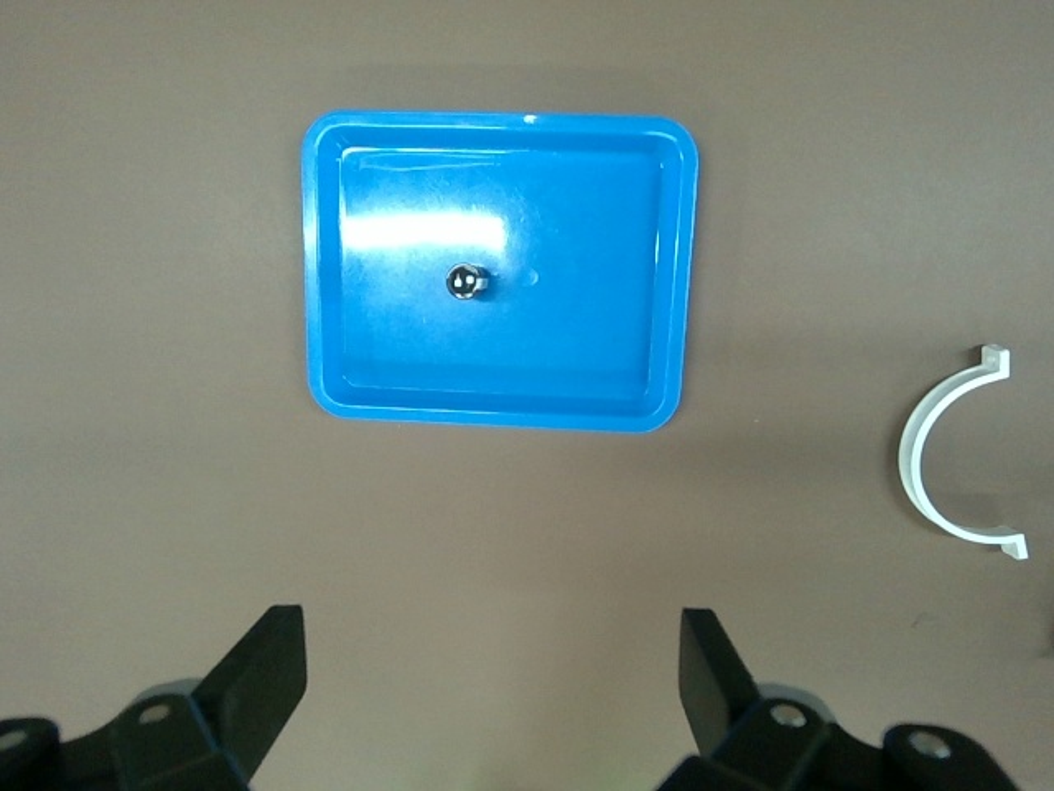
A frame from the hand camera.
Prompt: Measure the width of the blue tray located at (x=562, y=213) from the image.
Response: 33 centimetres.

Prompt: How far does the camera sit from the blue tray located at (x=562, y=213)?
Response: 56 centimetres.

